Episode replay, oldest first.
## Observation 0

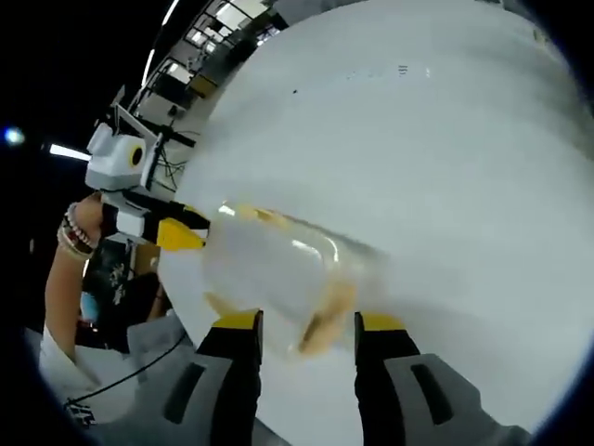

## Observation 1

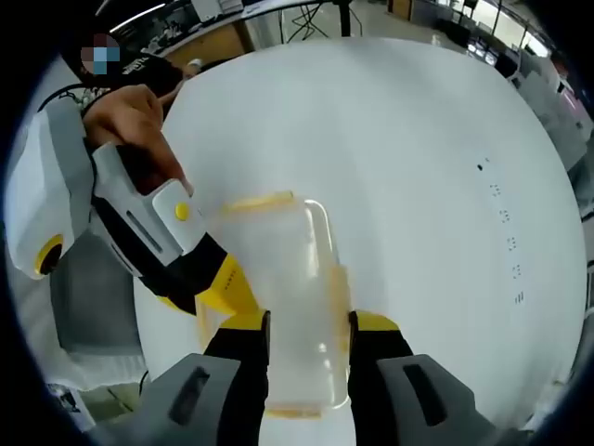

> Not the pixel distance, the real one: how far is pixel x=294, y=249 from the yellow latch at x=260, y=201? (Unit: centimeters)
7.2
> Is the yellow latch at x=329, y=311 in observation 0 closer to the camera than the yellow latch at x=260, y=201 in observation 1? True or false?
true
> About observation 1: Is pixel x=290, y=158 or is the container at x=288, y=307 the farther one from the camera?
pixel x=290, y=158
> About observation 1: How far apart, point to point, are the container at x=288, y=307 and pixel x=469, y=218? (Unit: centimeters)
24.4
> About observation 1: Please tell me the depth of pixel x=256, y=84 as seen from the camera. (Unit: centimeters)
31.0
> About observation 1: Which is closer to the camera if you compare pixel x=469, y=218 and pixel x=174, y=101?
pixel x=469, y=218
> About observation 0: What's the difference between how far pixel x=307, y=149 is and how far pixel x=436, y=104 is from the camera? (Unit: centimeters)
10.0
